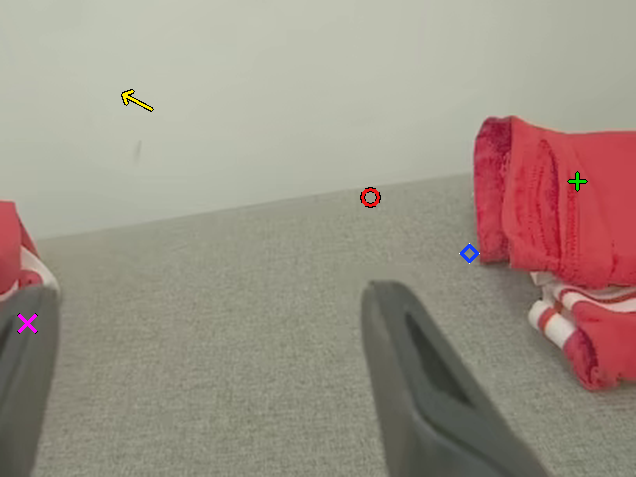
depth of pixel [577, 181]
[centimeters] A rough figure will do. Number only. 34
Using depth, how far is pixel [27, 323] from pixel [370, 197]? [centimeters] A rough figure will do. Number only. 37
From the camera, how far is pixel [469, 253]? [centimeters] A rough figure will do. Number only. 37
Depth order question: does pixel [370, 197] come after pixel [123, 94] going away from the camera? No
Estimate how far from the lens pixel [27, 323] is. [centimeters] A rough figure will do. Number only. 10
